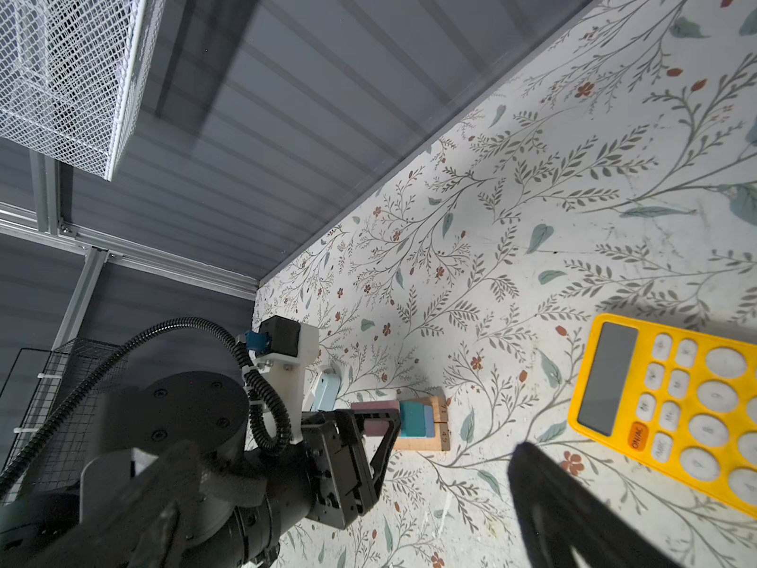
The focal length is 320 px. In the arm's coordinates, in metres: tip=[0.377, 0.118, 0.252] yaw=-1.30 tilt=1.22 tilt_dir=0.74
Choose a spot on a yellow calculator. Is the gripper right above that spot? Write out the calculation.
Yellow calculator: pixel (709, 407)
Spot straight below the gripper: (611, 465)
Gap right in the image ~ 0.064 m
Gap up in the image ~ 0.027 m
Image right, in the arm's axes = (cos(yaw), sin(yaw)) = (cos(-1.30), sin(-1.30)) = (0.267, -0.964)
Image up, in the arm's axes = (-sin(yaw), cos(yaw)) = (0.964, 0.267)
Move = gap right * image right + gap up * image up = 0.064 * (0.267, -0.964) + 0.027 * (0.964, 0.267) = (0.043, -0.054) m
Goal = tip + move = (0.377, 0.118) + (0.043, -0.054) = (0.420, 0.064) m
Length of the move = sqrt(0.043**2 + (-0.054)**2) = 0.069 m
Lined up (within 0.02 m)? 0.069 >= 0.02, so no
